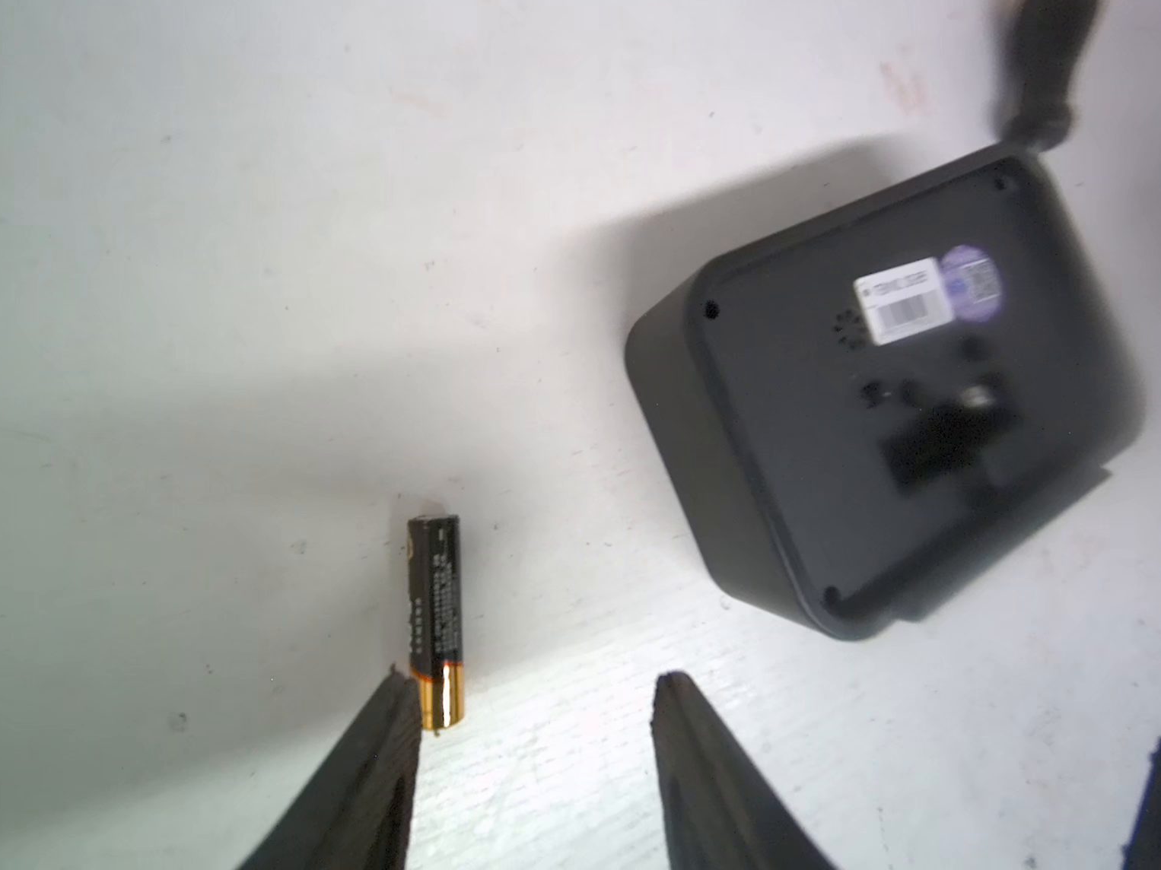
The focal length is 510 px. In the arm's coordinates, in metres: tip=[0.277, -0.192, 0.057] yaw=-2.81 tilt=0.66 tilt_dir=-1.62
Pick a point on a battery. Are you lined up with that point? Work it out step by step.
Battery: at (437, 621)
Where the gripper would land, going straight down: (491, 621)
Error right in the picture ≈ -0.016 m
Error up in the picture ≈ 0.003 m
Picture right, in the arm's axes = (cos(yaw), sin(yaw)) = (cos(-2.81), sin(-2.81)) = (-0.946, -0.326)
Picture up, in the arm's axes = (-sin(yaw), cos(yaw)) = (0.326, -0.946)
Move = error right · picture right + error up · picture up = -0.016 · (-0.946, -0.326) + 0.003 · (0.326, -0.946) = (0.016, 0.002) m
New position = tip + move = (0.277, -0.192) + (0.016, 0.002) = (0.293, -0.190) m
Length of the move = √(0.016² + 0.002²) = 0.016 m
Lined up (within 0.02 m)? 0.016 < 0.02, so yes
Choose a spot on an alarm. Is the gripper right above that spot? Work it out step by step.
Alarm: at (887, 399)
Where the gripper would land, going straight down: (491, 621)
Error right in the picture ≈ 0.107 m
Error up in the picture ≈ 0.057 m
Picture right, in the arm's axes = (cos(yaw), sin(yaw)) = (cos(-2.81), sin(-2.81)) = (-0.946, -0.326)
Picture up, in the arm's axes = (-sin(yaw), cos(yaw)) = (0.326, -0.946)
Move = error right · picture right + error up · picture up = 0.107 · (-0.946, -0.326) + 0.057 · (0.326, -0.946) = (-0.083, -0.089) m
New position = tip + move = (0.277, -0.192) + (-0.083, -0.089) = (0.194, -0.281) m
Length of the move = √((-0.083)² + (-0.089)²) = 0.122 m
Lined up (within 0.02 m)? 0.122 ≥ 0.02, so no
